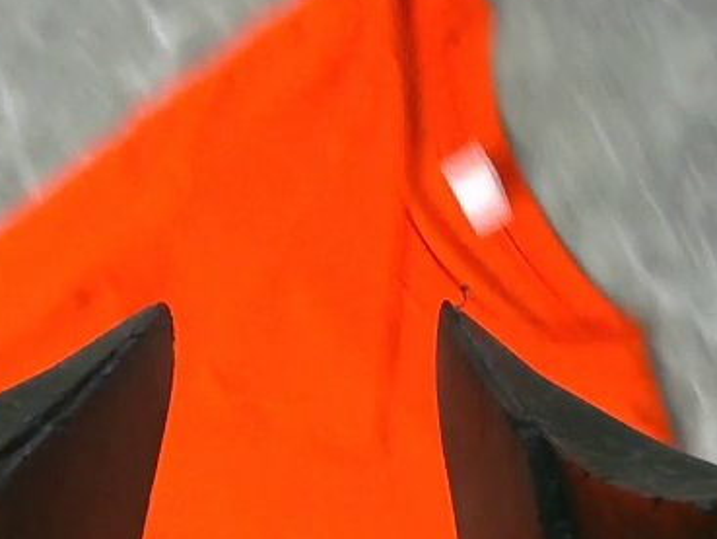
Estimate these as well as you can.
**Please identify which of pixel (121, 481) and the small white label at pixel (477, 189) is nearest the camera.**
Pixel (121, 481)

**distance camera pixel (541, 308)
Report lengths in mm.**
Around 350 mm

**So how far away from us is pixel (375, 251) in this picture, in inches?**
Around 15 in

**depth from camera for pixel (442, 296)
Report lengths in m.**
Around 0.37 m

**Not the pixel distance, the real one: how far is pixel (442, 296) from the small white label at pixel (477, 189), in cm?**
Around 5 cm

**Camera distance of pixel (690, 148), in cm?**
Around 32 cm

